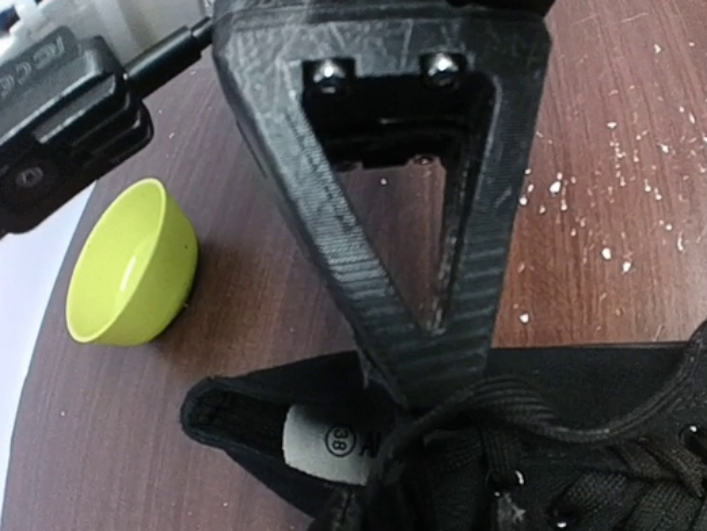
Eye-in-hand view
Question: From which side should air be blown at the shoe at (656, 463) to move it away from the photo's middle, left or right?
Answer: left

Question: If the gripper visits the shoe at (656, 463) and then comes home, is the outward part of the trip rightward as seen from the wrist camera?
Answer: yes

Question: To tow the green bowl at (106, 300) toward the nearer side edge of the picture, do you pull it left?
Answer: yes

